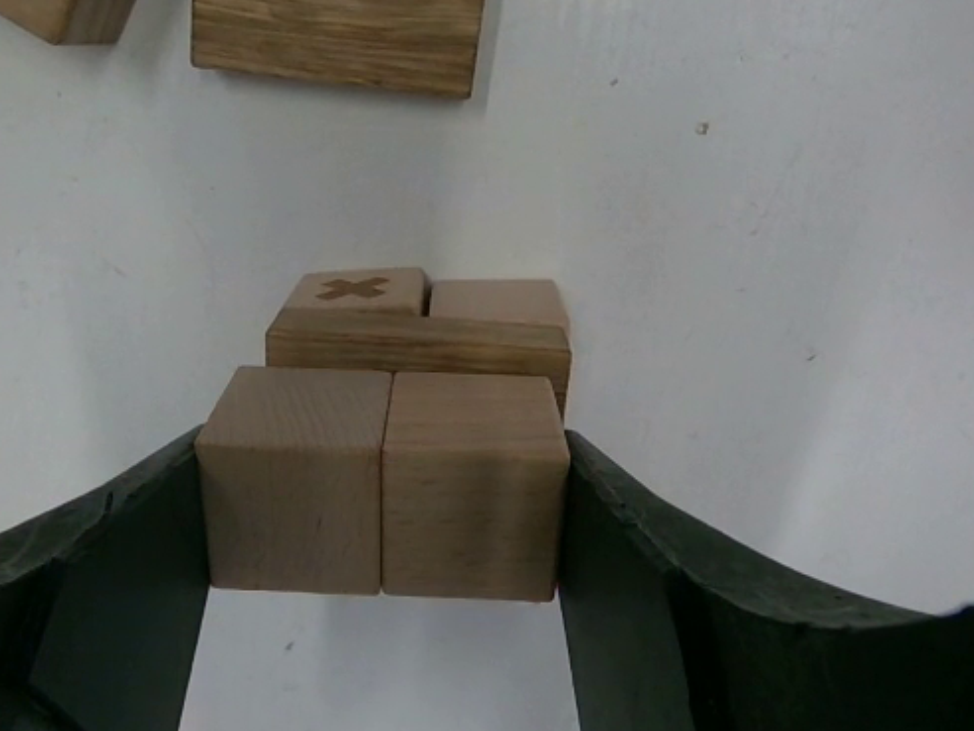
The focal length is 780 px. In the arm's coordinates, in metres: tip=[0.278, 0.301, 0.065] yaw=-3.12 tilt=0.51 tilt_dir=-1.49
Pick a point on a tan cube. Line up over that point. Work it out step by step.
Tan cube: at (474, 466)
Spot straight below the gripper: (386, 444)
Offset right in the picture ≈ 0.016 m
Offset up in the picture ≈ 0.009 m, after correcting for the viewing angle (in raw pixels, the point is below the landing spot)
Picture right, in the arm's axes = (cos(yaw), sin(yaw)) = (cos(-3.12), sin(-3.12)) = (-1.000, -0.022)
Picture up, in the arm's axes = (-sin(yaw), cos(yaw)) = (0.022, -1.000)
Move = offset right * picture right + offset up * picture up = 0.016 * (-1.000, -0.022) + 0.009 * (0.022, -1.000) = (-0.016, -0.009) m
New position = tip + move = (0.278, 0.301) + (-0.016, -0.009) = (0.262, 0.292) m
Distance to move = sqrt((-0.016)^2 + (-0.009)^2) = 0.018 m
Lined up already (within 0.02 m)? 0.018 < 0.02, so yes
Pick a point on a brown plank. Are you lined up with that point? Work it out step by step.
Brown plank: at (293, 0)
Spot straight below the gripper: (386, 444)
Offset right in the picture ≈ -0.020 m
Offset up in the picture ≈ 0.080 m
Picture right, in the arm's axes = (cos(yaw), sin(yaw)) = (cos(-3.12), sin(-3.12)) = (-1.000, -0.022)
Picture up, in the arm's axes = (-sin(yaw), cos(yaw)) = (0.022, -1.000)
Move = offset right * picture right + offset up * picture up = -0.020 * (-1.000, -0.022) + 0.080 * (0.022, -1.000) = (0.022, -0.080) m
New position = tip + move = (0.278, 0.301) + (0.022, -0.080) = (0.300, 0.221) m
Distance to move = sqrt(0.022^2 + (-0.080)^2) = 0.083 m
Lined up (within 0.02 m)? 0.083 >= 0.02, so no
